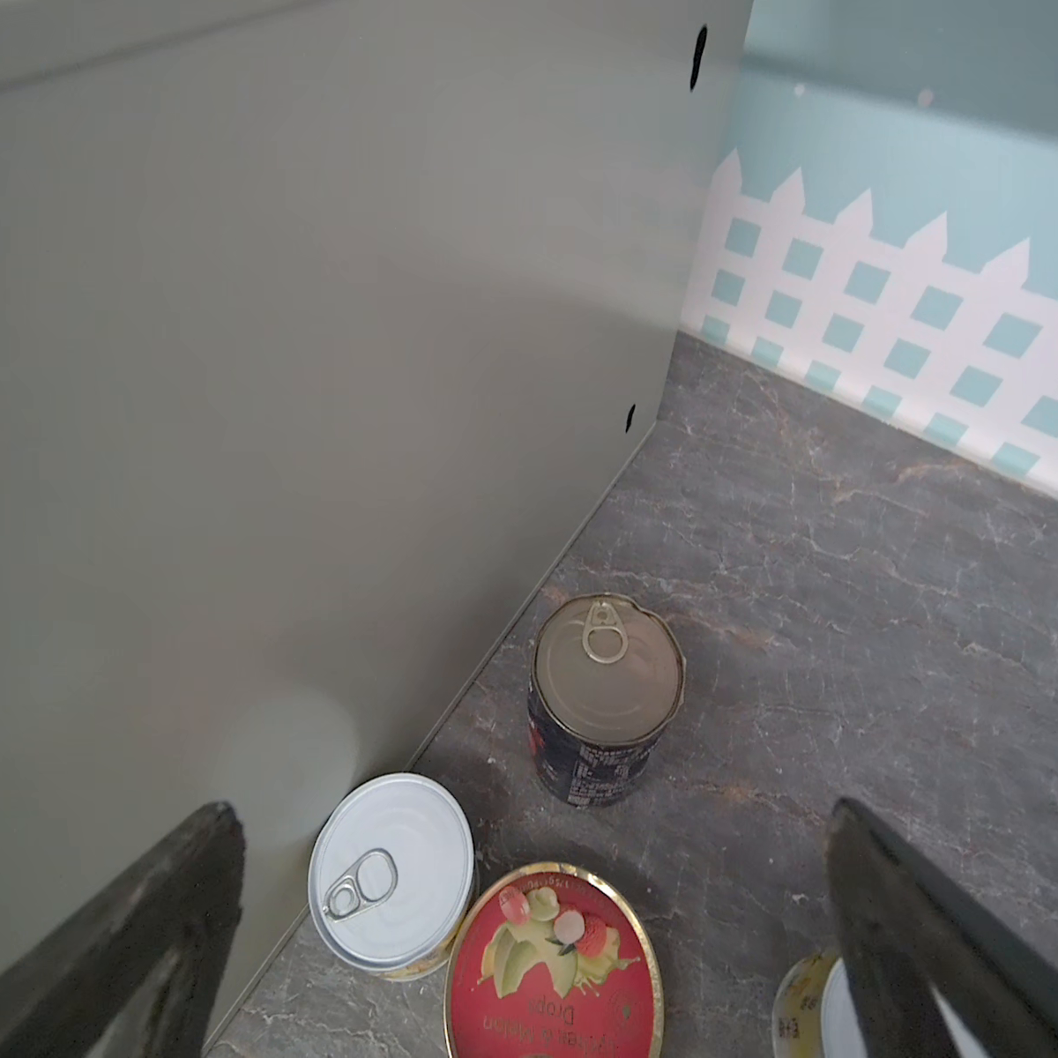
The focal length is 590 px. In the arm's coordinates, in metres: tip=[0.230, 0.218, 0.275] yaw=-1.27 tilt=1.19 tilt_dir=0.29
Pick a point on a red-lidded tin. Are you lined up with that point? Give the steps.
Red-lidded tin: at (555, 989)
Going straight down, the gripper lands at: (515, 986)
Error right in the picture ≈ 0.018 m
Error up in the picture ≈ 0.000 m
Picture right, in the arm's axes = (cos(yaw), sin(yaw)) = (cos(-1.27), sin(-1.27)) = (0.296, -0.955)
Picture up, in the arm's axes = (-sin(yaw), cos(yaw)) = (0.955, 0.296)
Move = error right * picture right + error up * picture up = 0.018 * (0.296, -0.955) + 0.000 * (0.955, 0.296) = (0.005, -0.017) m
Target = tip + move = (0.230, 0.218) + (0.005, -0.017) = (0.235, 0.201) m
Length of the move = sqrt(0.005^2 + (-0.017)^2) = 0.018 m
Lined up (within 0.02 m)? 0.018 < 0.02, so yes
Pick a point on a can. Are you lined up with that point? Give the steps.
Can: at (608, 677)
Going straight down, the gripper lands at: (515, 986)
Error right in the picture ≈ 0.044 m
Error up in the picture ≈ 0.107 m
Picture right, in the arm's axes = (cos(yaw), sin(yaw)) = (cos(-1.27), sin(-1.27)) = (0.296, -0.955)
Picture up, in the arm's axes = (-sin(yaw), cos(yaw)) = (0.955, 0.296)
Move = error right * picture right + error up * picture up = 0.044 * (0.296, -0.955) + 0.107 * (0.955, 0.296) = (0.115, -0.010) m
Target = tip + move = (0.230, 0.218) + (0.115, -0.010) = (0.345, 0.208) m
Length of the move = sqrt(0.115^2 + (-0.010)^2) = 0.115 m
Lined up (within 0.02 m)? 0.115 >= 0.02, so no
